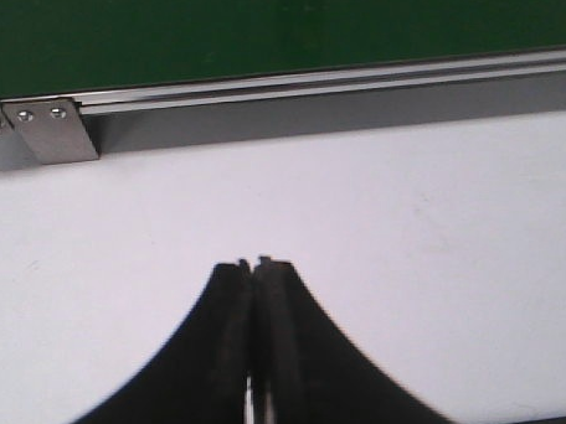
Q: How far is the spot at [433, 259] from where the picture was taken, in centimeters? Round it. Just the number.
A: 34
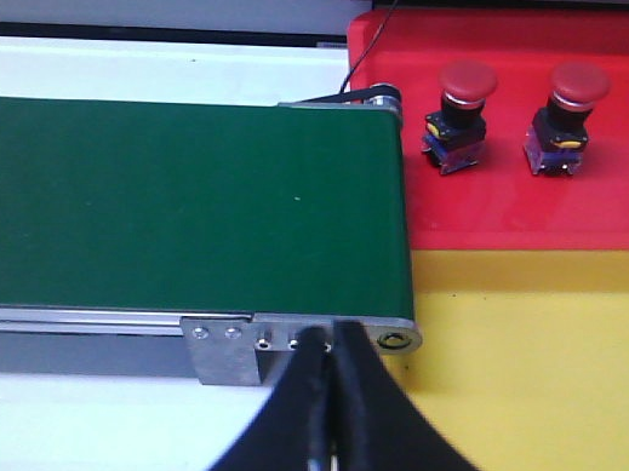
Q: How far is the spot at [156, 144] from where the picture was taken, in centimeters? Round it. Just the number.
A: 35
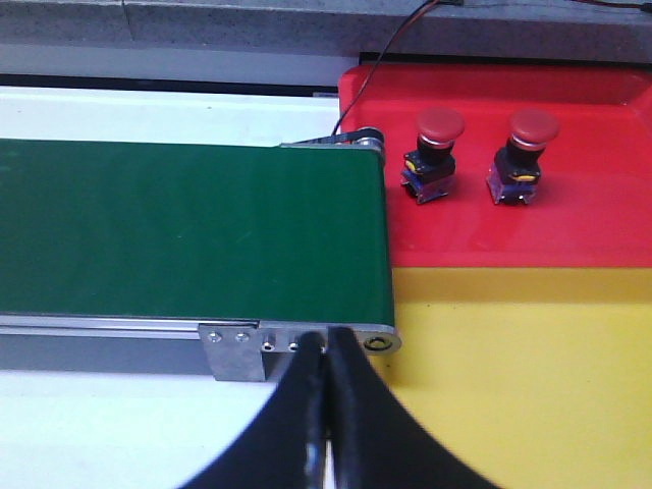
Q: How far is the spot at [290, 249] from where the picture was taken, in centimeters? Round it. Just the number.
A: 31
